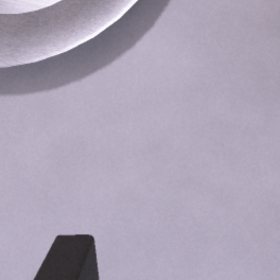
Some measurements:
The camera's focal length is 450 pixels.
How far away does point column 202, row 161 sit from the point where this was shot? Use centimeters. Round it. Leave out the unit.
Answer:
28
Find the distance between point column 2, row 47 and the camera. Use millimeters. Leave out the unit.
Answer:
319
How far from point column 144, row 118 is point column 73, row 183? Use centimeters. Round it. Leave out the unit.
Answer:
6
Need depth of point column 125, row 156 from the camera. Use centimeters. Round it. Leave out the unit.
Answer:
29
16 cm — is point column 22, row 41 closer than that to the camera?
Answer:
No.
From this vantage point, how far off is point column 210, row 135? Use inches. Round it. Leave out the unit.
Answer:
11
